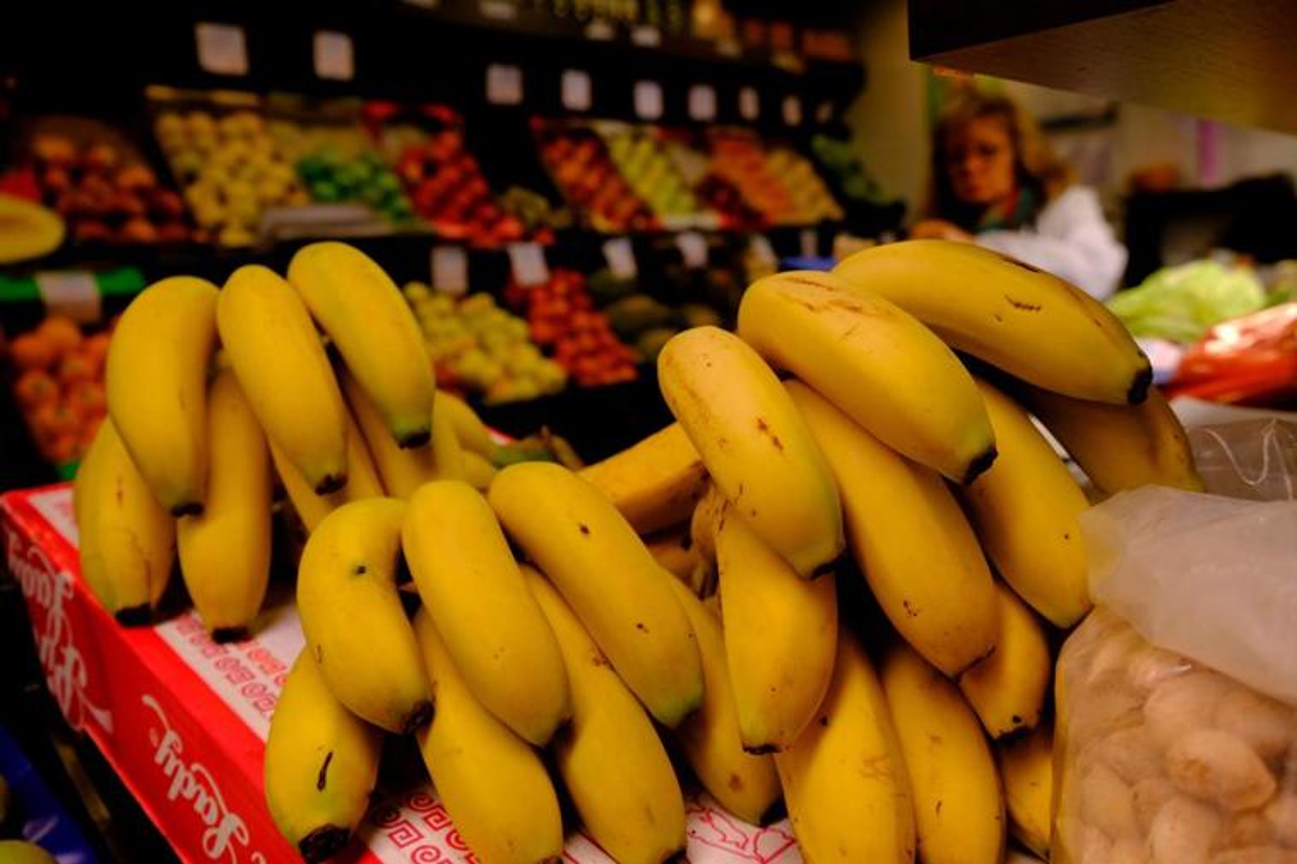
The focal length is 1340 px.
Of the spot at (885,469) and the woman seen at (1017,195), the lower depth value goes to the spot at (885,469).
From the camera's viewpoint, the closer of the spot at (120,89) and the spot at (430,132) is the spot at (120,89).
The estimated depth of the spot at (685,240) from the camera is 3.07 m.
